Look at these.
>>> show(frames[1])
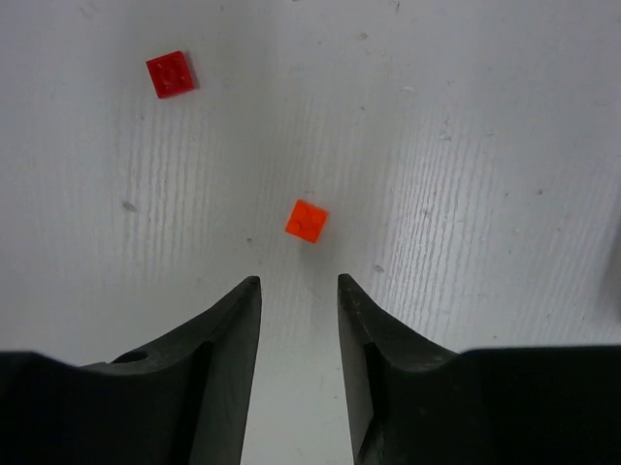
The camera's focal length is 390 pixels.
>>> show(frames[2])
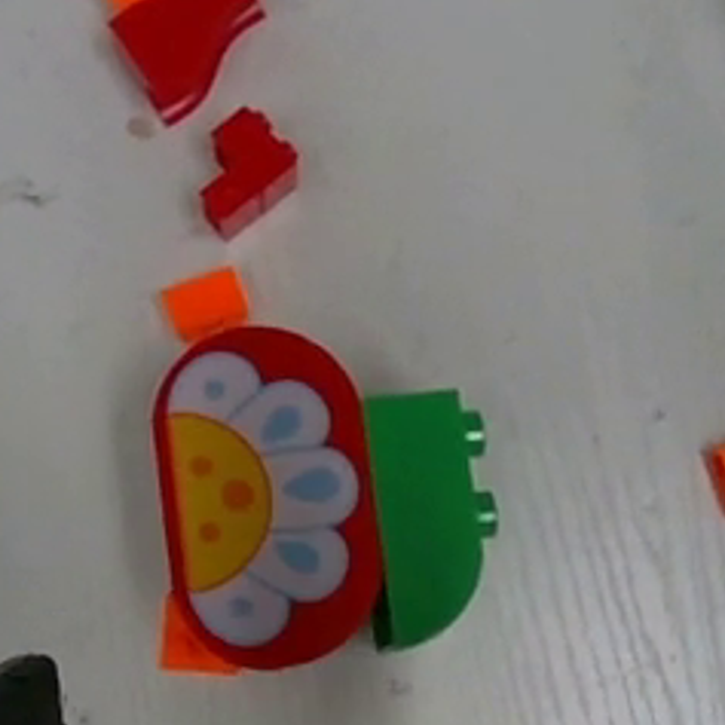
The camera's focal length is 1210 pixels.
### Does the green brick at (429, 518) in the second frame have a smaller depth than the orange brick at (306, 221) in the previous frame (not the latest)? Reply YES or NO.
NO.

